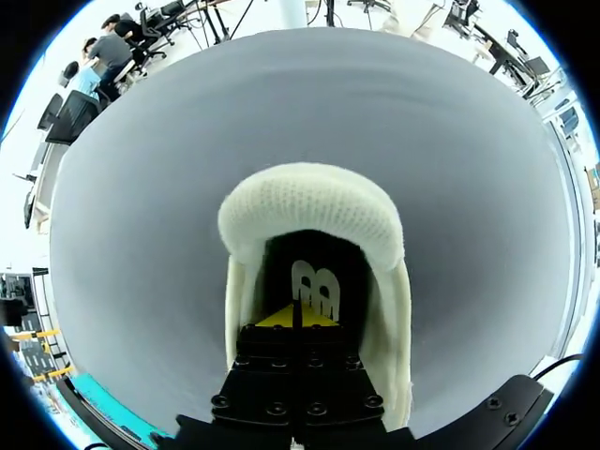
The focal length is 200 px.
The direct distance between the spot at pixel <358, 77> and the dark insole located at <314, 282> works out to 22.1 centimeters.
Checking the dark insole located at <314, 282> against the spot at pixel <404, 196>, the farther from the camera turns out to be the spot at pixel <404, 196>.
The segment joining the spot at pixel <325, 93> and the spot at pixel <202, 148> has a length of 13.9 centimeters.
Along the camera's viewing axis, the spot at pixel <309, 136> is 16.3 centimeters out.
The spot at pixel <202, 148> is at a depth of 17.3 centimeters.
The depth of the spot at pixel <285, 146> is 16.4 centimeters.
